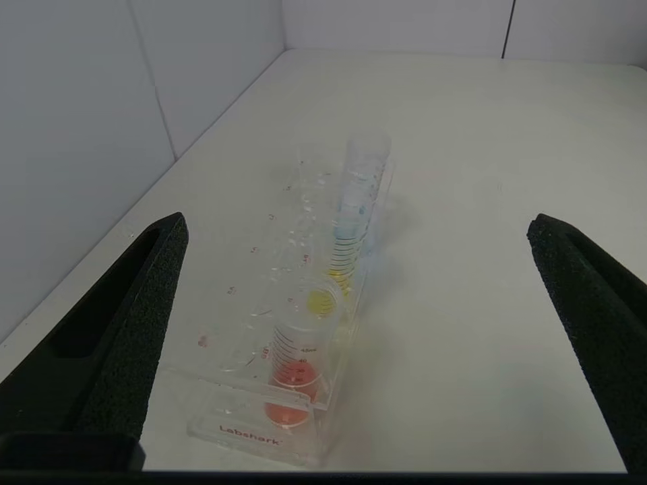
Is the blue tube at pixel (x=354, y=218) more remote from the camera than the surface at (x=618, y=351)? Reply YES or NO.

YES

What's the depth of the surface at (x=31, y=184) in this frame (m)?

0.341 m

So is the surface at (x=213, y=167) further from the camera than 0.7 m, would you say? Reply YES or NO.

NO

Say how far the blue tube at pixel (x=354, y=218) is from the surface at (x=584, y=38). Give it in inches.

23.4 in

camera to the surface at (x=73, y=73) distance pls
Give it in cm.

36.3 cm

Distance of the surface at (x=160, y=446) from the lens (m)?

0.270 m

